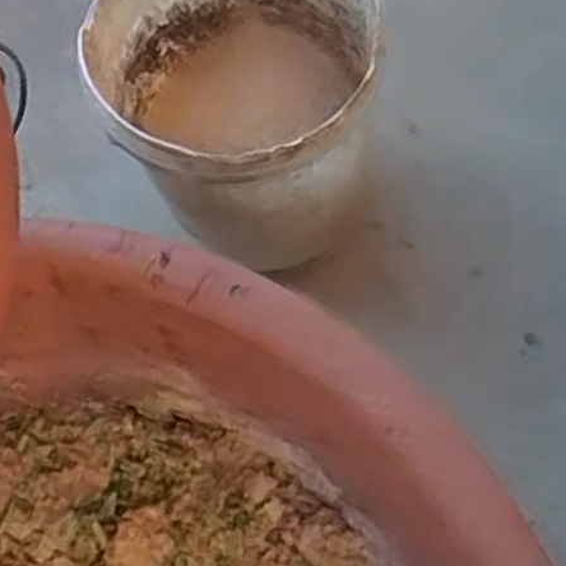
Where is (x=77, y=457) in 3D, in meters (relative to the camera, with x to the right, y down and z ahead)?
(-0.128, 0.107, 0.532)

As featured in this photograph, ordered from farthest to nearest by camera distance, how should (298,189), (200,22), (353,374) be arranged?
(200,22), (298,189), (353,374)

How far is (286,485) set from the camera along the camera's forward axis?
51.1cm

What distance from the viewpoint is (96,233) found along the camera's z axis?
369 mm

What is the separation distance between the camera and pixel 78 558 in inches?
20.02

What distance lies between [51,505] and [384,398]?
26.7 centimetres

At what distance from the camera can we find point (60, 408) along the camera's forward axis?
21.28 inches

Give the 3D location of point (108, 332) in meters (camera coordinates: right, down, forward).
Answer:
(-0.087, 0.024, 0.421)

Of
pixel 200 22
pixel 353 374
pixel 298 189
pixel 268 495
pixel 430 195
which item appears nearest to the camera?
pixel 353 374

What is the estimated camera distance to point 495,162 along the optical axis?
42.89 inches

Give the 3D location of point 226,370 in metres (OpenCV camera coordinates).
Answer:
(-0.028, 0.042, 0.412)

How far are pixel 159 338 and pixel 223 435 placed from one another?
12.7 centimetres

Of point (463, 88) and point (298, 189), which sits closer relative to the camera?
point (298, 189)

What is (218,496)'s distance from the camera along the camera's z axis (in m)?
0.50

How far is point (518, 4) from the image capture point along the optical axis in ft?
3.67

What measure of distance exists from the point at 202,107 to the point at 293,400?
67.7 cm

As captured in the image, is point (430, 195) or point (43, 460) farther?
point (430, 195)

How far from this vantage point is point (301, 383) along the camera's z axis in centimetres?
36.2

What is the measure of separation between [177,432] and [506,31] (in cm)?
82.1

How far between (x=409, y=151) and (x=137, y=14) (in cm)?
40.9

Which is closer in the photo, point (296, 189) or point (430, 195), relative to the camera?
point (296, 189)

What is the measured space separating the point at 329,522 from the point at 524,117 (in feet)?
2.52

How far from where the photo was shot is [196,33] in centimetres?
98.7
